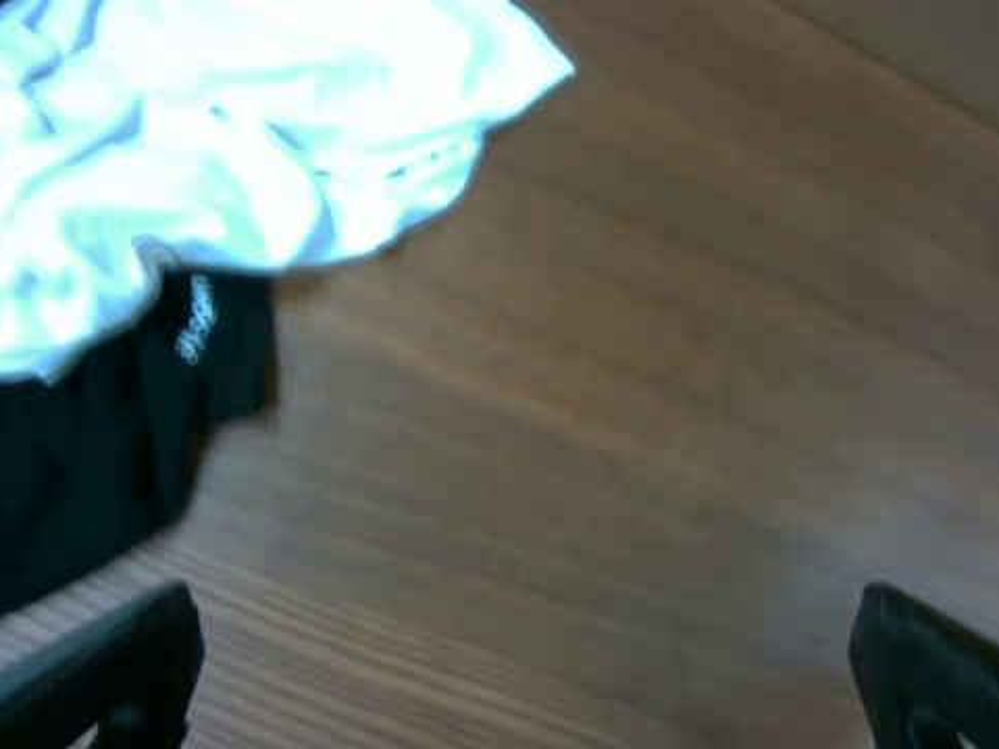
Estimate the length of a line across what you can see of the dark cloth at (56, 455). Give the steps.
True span: about 8.8 cm
Edges: (18, 383), (112, 557)
Apparent span = sqrt((112 - 18)^2 + (557 - 383)^2) = 198 px
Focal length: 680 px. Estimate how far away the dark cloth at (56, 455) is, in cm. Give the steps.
Depth = focal length * true span / apparent span = 680 * 8.8 / 198 = 30.2 cm
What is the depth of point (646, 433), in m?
0.390
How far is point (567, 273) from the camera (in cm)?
40.1
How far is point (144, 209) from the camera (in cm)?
29.1
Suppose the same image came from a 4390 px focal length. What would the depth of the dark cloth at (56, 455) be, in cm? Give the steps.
Depth = focal length * true span / apparent span = 4390 * 8.8 / 198 = 195.1 cm
